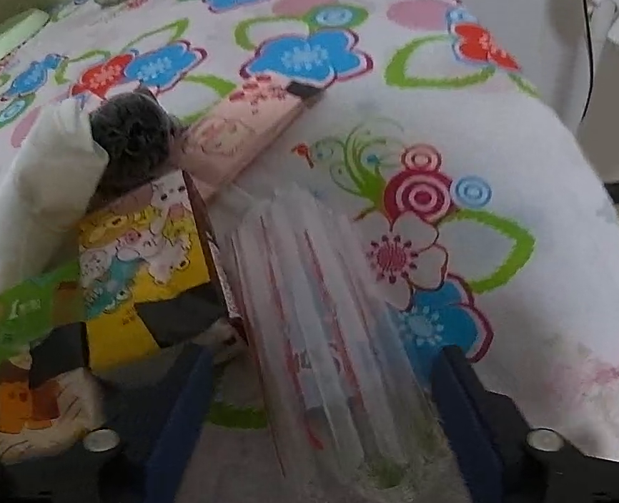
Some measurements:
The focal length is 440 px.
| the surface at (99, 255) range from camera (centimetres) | 14.6 |
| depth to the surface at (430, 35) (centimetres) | 25.3 |
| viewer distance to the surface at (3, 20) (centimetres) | 52.7 |
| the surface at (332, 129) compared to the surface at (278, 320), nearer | surface at (278, 320) |
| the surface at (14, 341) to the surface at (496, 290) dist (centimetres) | 16.9 |
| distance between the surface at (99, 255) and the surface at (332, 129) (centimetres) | 12.0 |
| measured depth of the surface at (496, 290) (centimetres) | 14.0 |
